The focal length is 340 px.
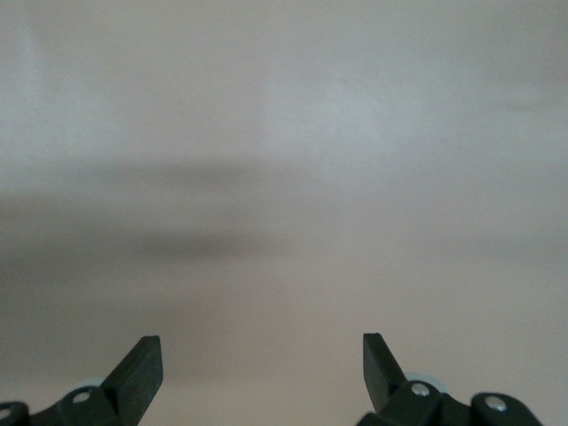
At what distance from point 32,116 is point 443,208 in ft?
1.777

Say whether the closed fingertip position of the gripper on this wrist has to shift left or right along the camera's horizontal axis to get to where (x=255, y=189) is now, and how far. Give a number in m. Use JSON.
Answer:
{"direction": "left", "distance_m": 0.030}

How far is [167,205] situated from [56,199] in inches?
5.74

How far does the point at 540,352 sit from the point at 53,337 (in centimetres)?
71.1

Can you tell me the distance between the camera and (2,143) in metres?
0.432

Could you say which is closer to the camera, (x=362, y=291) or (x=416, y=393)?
(x=416, y=393)

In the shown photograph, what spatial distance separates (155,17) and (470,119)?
1.337 ft

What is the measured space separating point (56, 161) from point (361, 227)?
407 mm

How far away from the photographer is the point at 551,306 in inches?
19.22

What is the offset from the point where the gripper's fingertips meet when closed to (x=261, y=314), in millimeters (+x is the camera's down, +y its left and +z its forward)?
(82, 25, 323)

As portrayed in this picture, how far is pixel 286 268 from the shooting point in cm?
47.4

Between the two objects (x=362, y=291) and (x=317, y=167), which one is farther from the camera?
(x=362, y=291)

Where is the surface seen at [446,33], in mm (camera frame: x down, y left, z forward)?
(-219, -194, 412)

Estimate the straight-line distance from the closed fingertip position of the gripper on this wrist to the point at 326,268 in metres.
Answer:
0.318

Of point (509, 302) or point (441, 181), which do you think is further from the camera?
point (509, 302)

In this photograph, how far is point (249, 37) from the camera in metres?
0.411

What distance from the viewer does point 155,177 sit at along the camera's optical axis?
0.444 metres

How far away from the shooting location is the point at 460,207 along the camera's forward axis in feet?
1.503

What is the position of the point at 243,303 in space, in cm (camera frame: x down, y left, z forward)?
(12.5, 6.0, 48.3)

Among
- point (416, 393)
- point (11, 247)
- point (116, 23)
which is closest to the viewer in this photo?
point (416, 393)

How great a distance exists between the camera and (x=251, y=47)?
41.4 centimetres

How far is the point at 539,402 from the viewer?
0.520m

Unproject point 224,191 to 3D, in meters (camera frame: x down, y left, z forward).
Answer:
(-0.030, 0.080, 0.450)

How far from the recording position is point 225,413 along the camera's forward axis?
1.698ft

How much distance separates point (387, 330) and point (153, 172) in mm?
390

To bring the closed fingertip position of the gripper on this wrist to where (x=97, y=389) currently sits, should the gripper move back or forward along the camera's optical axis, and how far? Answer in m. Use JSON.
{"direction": "back", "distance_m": 0.054}

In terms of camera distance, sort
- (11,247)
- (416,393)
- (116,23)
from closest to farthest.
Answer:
(416,393) → (116,23) → (11,247)
